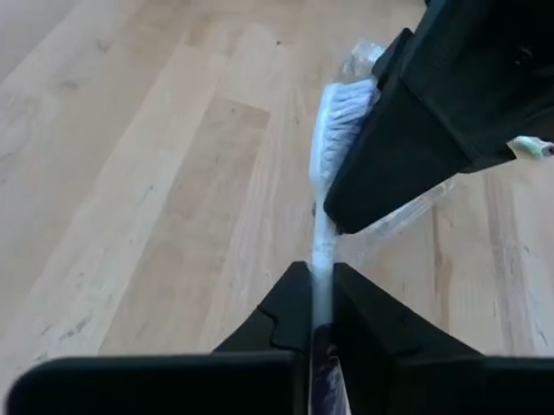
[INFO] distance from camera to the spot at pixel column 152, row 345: 0.194 m.
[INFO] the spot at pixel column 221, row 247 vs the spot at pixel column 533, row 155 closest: The spot at pixel column 221, row 247.
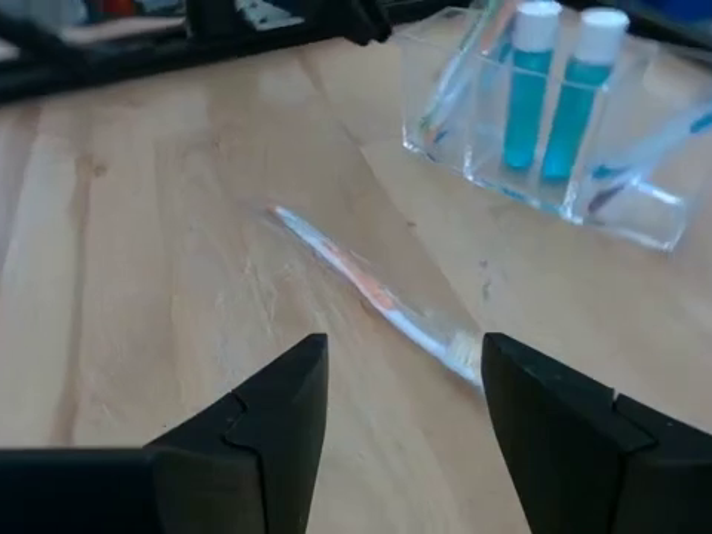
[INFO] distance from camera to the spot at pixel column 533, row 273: 0.251 m.
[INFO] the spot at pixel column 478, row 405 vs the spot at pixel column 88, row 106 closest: The spot at pixel column 478, row 405.
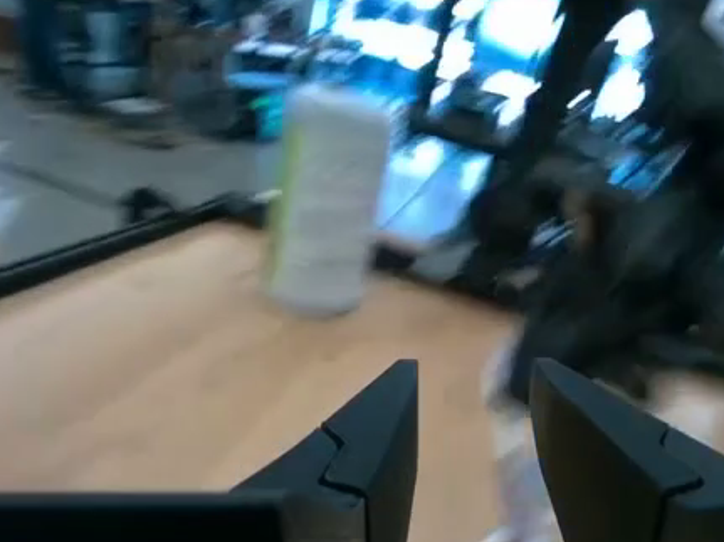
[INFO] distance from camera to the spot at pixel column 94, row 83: 4.327 m.
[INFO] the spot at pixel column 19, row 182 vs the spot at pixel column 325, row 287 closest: The spot at pixel column 325, row 287.
